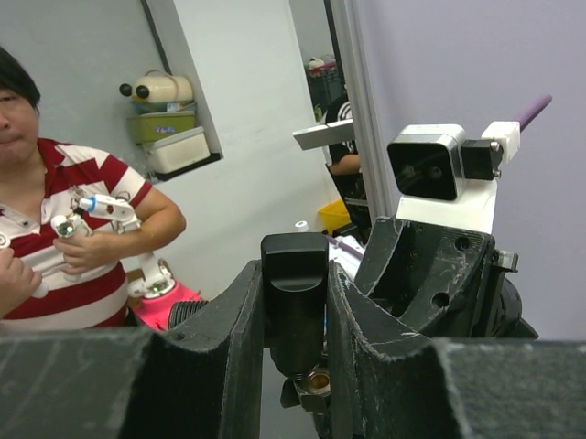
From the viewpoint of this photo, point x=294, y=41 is 2.68 meters away.
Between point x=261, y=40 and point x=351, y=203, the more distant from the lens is point x=261, y=40.
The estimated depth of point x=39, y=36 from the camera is 1.95 meters.
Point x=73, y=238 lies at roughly 0.74 meters from the camera.
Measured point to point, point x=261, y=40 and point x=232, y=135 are 0.71 meters apart.
